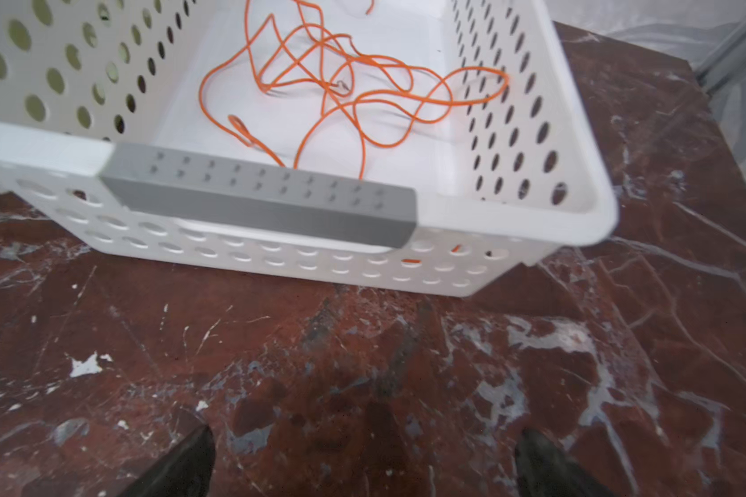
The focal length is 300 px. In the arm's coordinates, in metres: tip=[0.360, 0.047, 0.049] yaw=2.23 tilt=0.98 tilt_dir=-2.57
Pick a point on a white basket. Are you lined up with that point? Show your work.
White basket: pixel (30, 52)
Spot straight below the gripper: (352, 441)
Gap right in the picture ≈ -0.124 m
Gap up in the picture ≈ 0.110 m
Picture right, in the arm's axes = (cos(yaw), sin(yaw)) = (cos(2.23), sin(2.23)) = (-0.612, 0.790)
Picture up, in the arm's axes = (-sin(yaw), cos(yaw)) = (-0.790, -0.612)
Move = gap right × picture right + gap up × picture up = -0.124 × (-0.612, 0.790) + 0.110 × (-0.790, -0.612) = (-0.011, -0.165) m
Goal = tip + move = (0.360, 0.047) + (-0.011, -0.165) = (0.349, -0.118) m
Distance to move = √((-0.011)² + (-0.165)²) = 0.165 m
Lined up (within 0.02 m)? 0.165 ≥ 0.02, so no
